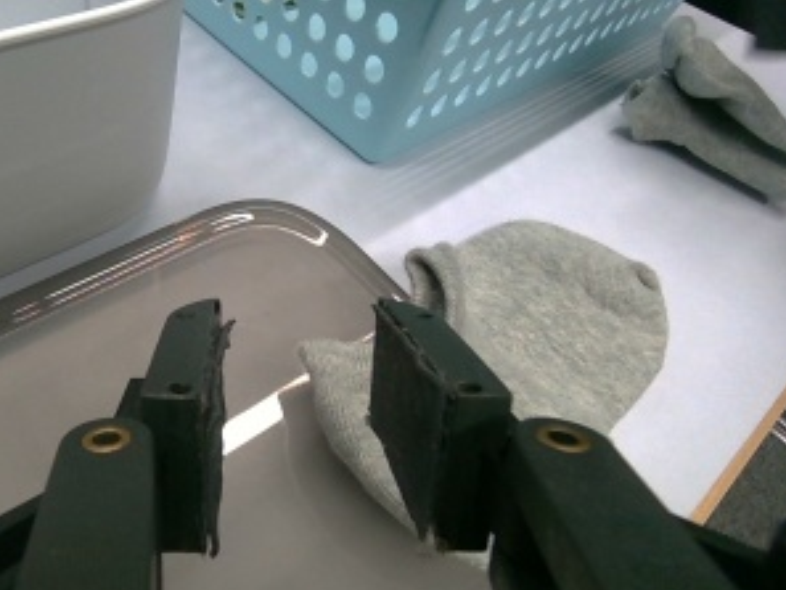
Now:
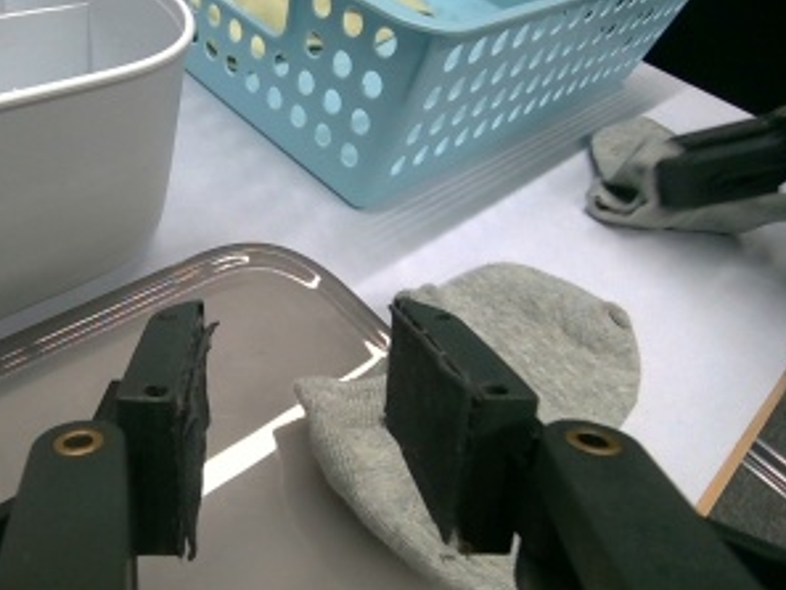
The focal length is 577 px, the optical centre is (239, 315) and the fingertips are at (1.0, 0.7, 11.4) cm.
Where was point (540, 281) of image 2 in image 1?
[563, 239]
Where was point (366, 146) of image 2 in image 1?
[380, 97]
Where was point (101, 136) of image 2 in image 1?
[94, 83]
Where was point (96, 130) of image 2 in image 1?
[87, 77]
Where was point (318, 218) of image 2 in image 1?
[329, 173]
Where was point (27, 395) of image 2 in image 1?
[42, 349]
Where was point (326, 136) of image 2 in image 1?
[338, 86]
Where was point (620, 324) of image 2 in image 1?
[648, 284]
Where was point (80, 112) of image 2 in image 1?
[72, 56]
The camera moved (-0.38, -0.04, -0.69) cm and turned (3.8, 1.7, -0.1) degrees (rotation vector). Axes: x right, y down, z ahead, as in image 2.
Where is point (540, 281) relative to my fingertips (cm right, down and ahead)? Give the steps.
Same point in image 1: (563, 239)
Lens distortion: small
With the camera's turn undone = (563, 239) rotated by (-3.8, -1.7, 0.1) degrees = (539, 279)
Parallax in y = 279 - 281 = -2 px, too small to triangulate
Depth ≈ 22.1 cm
Right of the camera = (x - centre x) × depth / focal length = (540 - 239) × 22.1 / 577 = 11.5 cm
Down from the camera = (y - centre y) × depth / focal length = (281 - 315) × 22.1 / 577 = -1.3 cm
From the fingertips = (right, down, depth) - fingertips = (11.5, -1.3, 22.1) - (1.0, 0.7, 11.4) = (10.5, -2.0, 10.7) cm
If I closed now, would that point be between the fingertips? no
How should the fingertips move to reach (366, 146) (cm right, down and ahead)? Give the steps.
Same point in image 1: (380, 97)
Lens distortion: small
With the camera's turn undone = (380, 97) rotated by (-3.8, -1.7, 0.1) degrees = (359, 141)
Parallax in x = 359 - 366 = -7 px, too small to triangulate
Depth ≈ 22.0 cm
Right of the camera = (x - centre x) × depth / focal length = (366 - 239) × 22.0 / 577 = 4.8 cm
Down from the camera = (y - centre y) × depth / focal length = (146 - 315) × 22.0 / 577 = -6.4 cm
From the fingertips = (right, down, depth) - fingertips = (4.8, -6.4, 22.0) - (1.0, 0.7, 11.4) = (3.8, -7.1, 10.6) cm
If I closed now, would that point be between the fingertips? no
